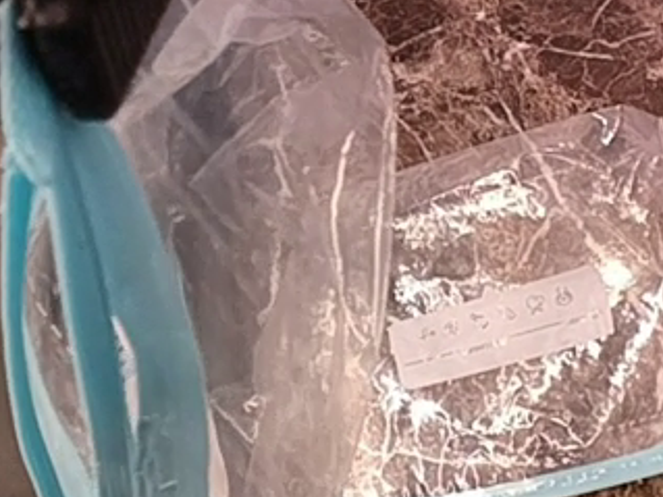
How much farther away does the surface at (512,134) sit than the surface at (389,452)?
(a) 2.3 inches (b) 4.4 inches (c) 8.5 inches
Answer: (a) 2.3 inches
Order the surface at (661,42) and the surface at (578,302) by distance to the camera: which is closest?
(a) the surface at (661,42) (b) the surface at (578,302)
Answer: (b) the surface at (578,302)
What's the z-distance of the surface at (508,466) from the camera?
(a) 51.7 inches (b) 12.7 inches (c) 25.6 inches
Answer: (b) 12.7 inches
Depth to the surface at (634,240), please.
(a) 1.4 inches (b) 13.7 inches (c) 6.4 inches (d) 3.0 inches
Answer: (b) 13.7 inches
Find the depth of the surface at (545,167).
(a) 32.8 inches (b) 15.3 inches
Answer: (b) 15.3 inches
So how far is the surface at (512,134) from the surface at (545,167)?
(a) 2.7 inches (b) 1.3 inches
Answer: (b) 1.3 inches
